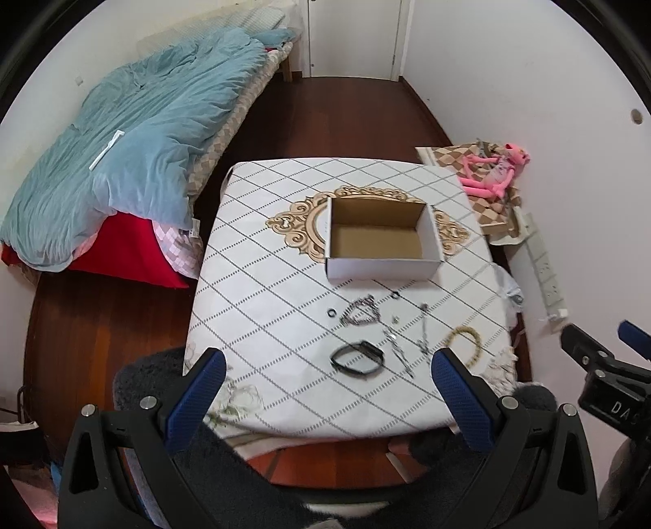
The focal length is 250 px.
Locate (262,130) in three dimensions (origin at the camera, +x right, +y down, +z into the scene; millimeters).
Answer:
(-421, -945, 1377)

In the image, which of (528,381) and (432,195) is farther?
(528,381)

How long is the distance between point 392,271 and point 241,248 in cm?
27.1

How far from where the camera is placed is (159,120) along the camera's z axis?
429 millimetres

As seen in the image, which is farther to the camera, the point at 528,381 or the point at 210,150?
the point at 528,381

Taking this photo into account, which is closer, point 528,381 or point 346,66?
point 528,381

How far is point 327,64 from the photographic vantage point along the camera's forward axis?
1734 millimetres

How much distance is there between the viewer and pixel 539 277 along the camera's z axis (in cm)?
65.8

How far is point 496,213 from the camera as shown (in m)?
0.779

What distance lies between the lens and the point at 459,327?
379mm

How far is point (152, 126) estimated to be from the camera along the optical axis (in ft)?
1.339

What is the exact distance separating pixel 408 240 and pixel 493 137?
0.906 meters

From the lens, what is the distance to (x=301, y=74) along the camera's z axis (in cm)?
183.2

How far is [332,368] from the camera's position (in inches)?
13.91

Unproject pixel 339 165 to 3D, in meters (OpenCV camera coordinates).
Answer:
(0.030, -0.263, 0.549)

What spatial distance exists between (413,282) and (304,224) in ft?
0.747

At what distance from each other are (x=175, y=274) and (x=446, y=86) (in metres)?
1.754

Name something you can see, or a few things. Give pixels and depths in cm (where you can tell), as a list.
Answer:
- bed (123, 154)
- table (261, 252): 44.1 cm
- dark chain (362, 313)
- cardboard box (383, 240): 45.2 cm
- black band (357, 359)
